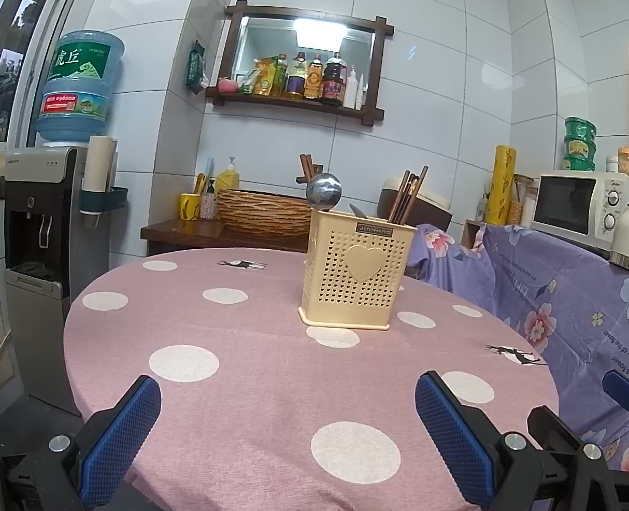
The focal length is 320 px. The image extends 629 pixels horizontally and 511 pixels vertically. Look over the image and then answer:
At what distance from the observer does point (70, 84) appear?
65.5 centimetres

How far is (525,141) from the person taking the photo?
1205 millimetres

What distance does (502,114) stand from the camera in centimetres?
131.5

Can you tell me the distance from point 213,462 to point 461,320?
0.53 m

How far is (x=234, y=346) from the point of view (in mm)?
337

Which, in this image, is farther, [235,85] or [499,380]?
[235,85]

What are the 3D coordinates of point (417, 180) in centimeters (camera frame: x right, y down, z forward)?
(16.9, -12.5, 49.3)

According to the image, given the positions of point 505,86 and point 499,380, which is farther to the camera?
point 505,86

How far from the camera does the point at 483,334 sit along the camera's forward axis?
19.92 inches

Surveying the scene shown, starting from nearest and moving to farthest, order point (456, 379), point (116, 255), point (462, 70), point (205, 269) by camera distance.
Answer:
point (456, 379) < point (205, 269) < point (116, 255) < point (462, 70)

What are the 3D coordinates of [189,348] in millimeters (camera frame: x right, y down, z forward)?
(-134, 98, 313)

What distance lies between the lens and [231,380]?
27.3 centimetres

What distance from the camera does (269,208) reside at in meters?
0.96

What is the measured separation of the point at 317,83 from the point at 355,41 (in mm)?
344

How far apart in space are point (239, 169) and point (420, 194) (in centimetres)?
77.2

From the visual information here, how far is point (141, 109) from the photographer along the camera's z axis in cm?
90.4

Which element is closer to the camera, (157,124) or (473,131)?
(157,124)

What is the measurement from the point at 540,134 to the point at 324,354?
1.42 metres

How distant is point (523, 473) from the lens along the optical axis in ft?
0.17

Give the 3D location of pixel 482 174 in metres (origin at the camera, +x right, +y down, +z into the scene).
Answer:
(0.826, -0.411, 1.379)

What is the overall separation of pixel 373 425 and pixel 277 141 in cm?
128.3

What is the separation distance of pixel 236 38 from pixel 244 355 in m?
1.45

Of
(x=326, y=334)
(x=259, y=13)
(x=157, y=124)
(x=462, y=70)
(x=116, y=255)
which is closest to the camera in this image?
(x=326, y=334)
